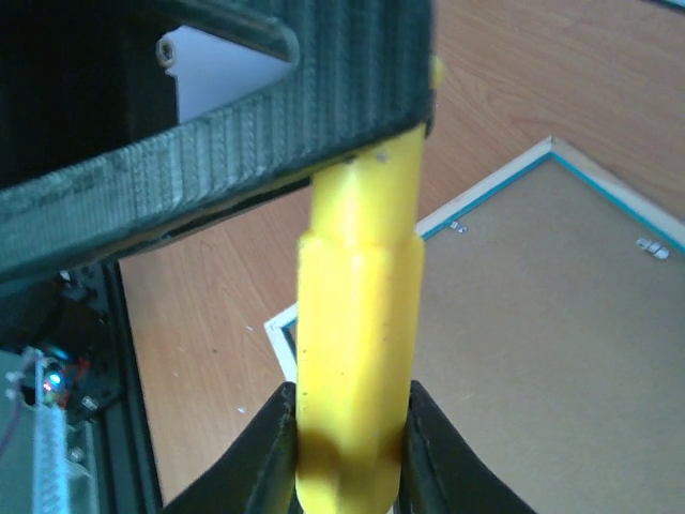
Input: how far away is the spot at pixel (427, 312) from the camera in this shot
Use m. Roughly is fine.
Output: Roughly 0.37 m.
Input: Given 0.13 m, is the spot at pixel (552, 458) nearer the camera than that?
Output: Nope.
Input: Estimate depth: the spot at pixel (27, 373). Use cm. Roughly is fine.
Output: Roughly 50 cm.
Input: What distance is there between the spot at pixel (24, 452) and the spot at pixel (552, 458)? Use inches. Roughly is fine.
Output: Roughly 21 in.
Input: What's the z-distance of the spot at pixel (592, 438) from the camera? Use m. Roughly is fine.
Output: Roughly 0.29 m.
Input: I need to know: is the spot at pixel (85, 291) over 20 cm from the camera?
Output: Yep.
